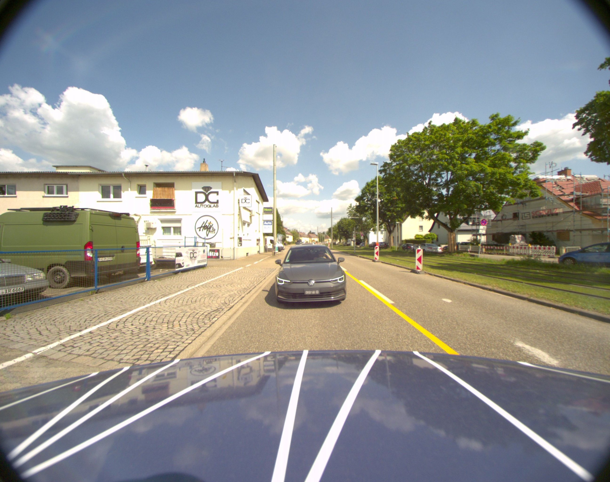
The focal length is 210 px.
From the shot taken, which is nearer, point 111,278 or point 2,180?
point 111,278

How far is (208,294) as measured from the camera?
6.76 metres

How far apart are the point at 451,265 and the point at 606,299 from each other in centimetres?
855

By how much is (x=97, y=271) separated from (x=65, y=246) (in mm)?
1729

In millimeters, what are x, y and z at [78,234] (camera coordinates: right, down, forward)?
(-7010, -260, 6603)

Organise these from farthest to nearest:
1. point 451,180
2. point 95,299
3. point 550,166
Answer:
point 550,166
point 451,180
point 95,299

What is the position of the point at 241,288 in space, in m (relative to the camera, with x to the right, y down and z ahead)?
(-2.34, 1.61, 7.72)

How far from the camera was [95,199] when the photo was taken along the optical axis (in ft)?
58.7

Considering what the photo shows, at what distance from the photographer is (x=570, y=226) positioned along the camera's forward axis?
23687 millimetres

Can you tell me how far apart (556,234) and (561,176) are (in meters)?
9.24

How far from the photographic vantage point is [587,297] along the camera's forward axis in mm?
6432

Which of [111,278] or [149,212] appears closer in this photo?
[111,278]

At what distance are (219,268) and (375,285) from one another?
30.6 ft

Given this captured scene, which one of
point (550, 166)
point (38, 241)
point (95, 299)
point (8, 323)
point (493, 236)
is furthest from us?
point (493, 236)

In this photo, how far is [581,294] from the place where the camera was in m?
6.77

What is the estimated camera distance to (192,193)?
58.4 feet

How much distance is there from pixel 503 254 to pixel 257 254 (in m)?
28.9

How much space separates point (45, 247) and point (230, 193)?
39.8 ft

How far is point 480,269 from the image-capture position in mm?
12661

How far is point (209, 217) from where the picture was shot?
17.8 m

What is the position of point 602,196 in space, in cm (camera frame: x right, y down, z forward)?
(3073, -488, 2224)

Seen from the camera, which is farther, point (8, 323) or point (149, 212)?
point (149, 212)

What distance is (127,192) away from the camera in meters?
17.9
